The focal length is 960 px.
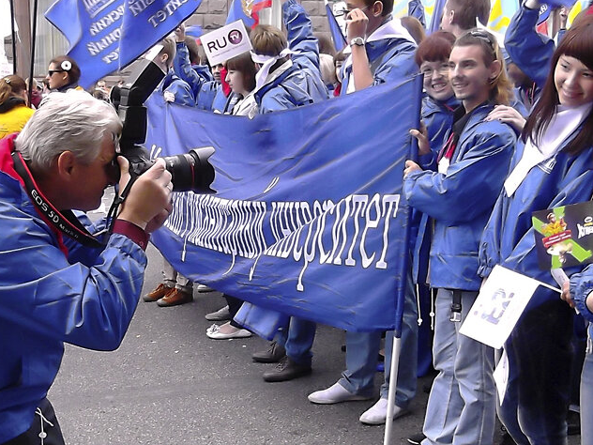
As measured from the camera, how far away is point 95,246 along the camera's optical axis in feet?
8.07

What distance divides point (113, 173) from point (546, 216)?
1.24 meters

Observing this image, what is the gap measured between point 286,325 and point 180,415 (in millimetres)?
1084

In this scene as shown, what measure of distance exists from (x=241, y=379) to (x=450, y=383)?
184 cm

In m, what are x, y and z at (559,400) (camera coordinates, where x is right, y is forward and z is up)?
(0.88, 3.19, -0.59)

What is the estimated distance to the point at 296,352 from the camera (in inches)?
225

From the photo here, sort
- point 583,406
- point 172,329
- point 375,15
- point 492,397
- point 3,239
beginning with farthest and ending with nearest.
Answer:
1. point 172,329
2. point 375,15
3. point 492,397
4. point 583,406
5. point 3,239

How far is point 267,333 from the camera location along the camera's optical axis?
5.53 meters

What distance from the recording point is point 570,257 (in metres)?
2.71

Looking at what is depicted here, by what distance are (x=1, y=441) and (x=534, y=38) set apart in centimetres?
257

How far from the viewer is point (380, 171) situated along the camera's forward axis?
14.4 feet

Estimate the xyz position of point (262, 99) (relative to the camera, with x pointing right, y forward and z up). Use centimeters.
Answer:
(-21, 596, 77)

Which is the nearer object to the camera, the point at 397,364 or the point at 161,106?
the point at 397,364

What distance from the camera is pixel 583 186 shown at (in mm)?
3017

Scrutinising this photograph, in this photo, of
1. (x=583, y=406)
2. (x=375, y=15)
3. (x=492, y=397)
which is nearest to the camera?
(x=583, y=406)

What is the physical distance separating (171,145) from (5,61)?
33.2 ft

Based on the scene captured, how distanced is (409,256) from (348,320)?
1.41 feet

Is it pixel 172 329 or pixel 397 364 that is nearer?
pixel 397 364

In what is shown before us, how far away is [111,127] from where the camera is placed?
240cm

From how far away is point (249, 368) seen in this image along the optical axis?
19.5 feet

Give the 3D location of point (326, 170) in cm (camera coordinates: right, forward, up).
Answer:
(15, 472, 26)

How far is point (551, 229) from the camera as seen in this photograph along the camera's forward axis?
2.76m

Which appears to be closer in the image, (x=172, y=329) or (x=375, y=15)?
(x=375, y=15)
